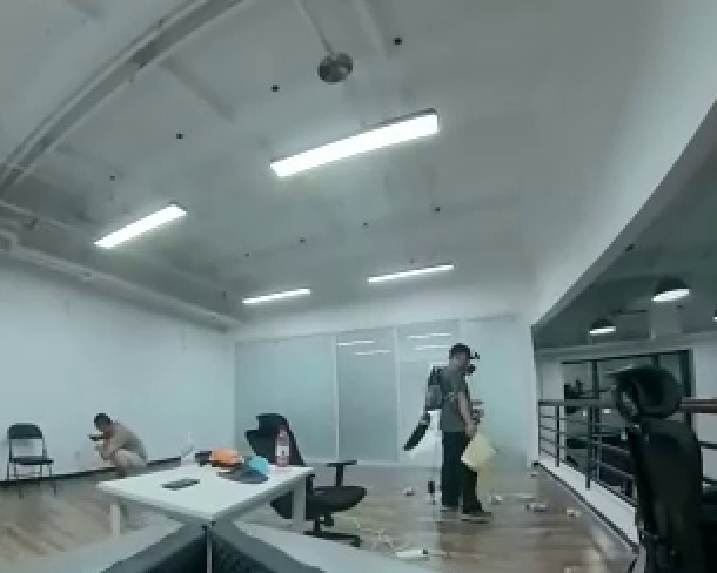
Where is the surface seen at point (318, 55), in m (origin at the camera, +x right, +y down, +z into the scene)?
(-0.196, -1.893, 2.789)

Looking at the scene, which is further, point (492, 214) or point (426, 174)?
point (492, 214)

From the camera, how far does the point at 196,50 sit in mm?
2414

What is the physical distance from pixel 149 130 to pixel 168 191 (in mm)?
1143

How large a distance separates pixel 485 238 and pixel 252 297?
429.1 centimetres

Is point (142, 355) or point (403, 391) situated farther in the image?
point (403, 391)

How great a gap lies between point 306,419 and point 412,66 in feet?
18.385

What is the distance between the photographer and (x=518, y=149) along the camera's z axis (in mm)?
4320

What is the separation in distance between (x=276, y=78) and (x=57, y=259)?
10.795 feet

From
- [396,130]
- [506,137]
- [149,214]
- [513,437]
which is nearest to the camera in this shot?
[396,130]

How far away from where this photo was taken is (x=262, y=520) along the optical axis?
2.758 meters

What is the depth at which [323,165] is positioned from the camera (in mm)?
4230

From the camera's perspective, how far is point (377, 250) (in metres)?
6.751

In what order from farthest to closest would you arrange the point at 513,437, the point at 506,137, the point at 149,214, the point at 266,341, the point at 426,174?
the point at 266,341
the point at 513,437
the point at 426,174
the point at 506,137
the point at 149,214

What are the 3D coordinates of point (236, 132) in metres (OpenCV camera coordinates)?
(-1.131, -1.610, 3.424)

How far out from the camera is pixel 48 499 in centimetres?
223.8

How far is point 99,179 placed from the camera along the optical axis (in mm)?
3409

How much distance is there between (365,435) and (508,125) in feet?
16.323

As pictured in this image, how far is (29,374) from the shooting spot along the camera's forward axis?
2922mm

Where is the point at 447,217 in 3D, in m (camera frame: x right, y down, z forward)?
(1.386, -1.060, 5.846)

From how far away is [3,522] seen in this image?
1.468 meters

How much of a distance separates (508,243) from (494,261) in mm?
517

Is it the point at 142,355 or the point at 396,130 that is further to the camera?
the point at 142,355
